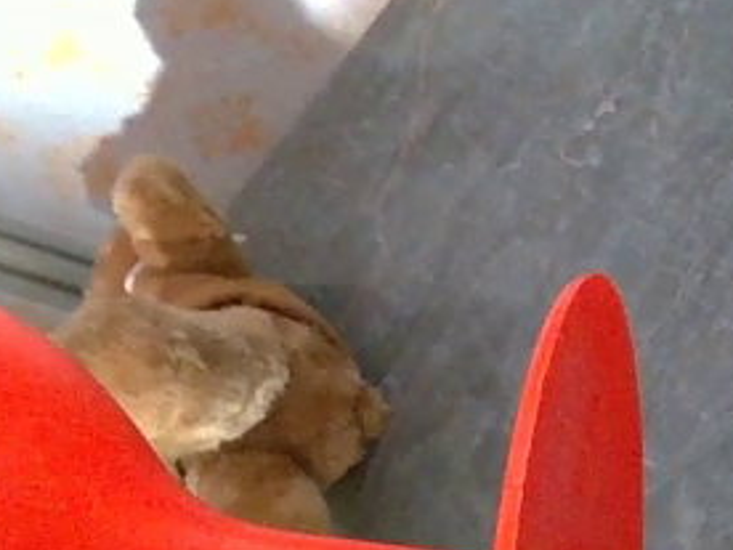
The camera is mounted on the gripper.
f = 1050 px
Compared with the spot at 659,110, is the spot at 391,142 closer to the camera? True or false?
=> false
Which one is deeper in the image, the spot at 513,277 or the spot at 3,1?
=> the spot at 3,1
which is deeper the spot at 726,413 or the spot at 620,484
=> the spot at 726,413
What is the depth value of the spot at 644,245? In inches, please.
=> 16.4 in
